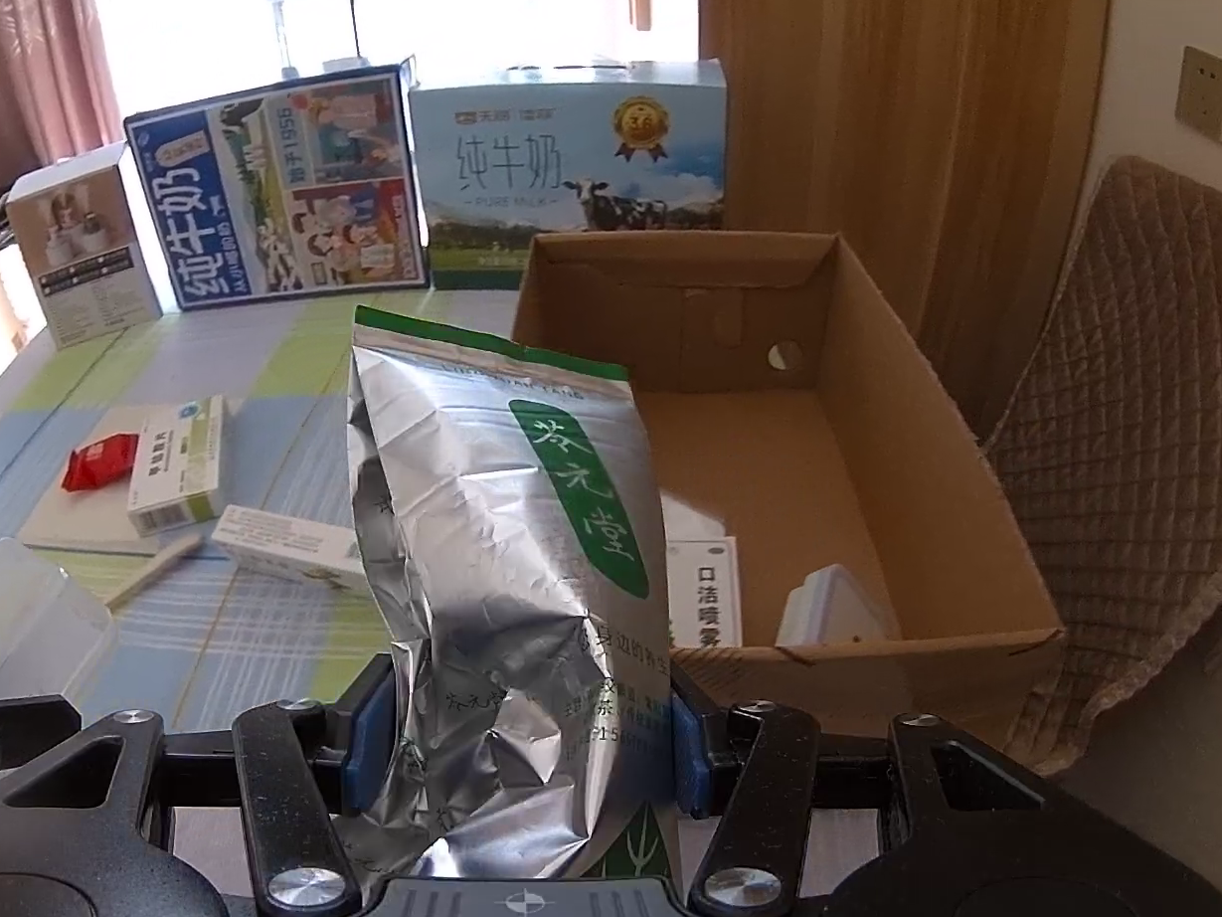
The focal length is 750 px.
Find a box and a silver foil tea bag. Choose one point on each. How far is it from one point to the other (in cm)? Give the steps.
Box: at (874, 651), depth ≈ 21.7 cm
Silver foil tea bag: at (516, 592), depth ≈ 11.6 cm
Difference in the image plane ≈ 11.9 cm
Depth difference = 21.7 - 11.6 = 10.1 cm
Distance = sqrt(difference in the image plane^2 + depth difference^2) = sqrt(11.9^2 + 10.1^2) = 15.6 cm
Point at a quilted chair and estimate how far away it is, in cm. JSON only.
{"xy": [1163, 444], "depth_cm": 51.1}
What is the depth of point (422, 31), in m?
2.551
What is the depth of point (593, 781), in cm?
10.1
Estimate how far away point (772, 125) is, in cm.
67.0
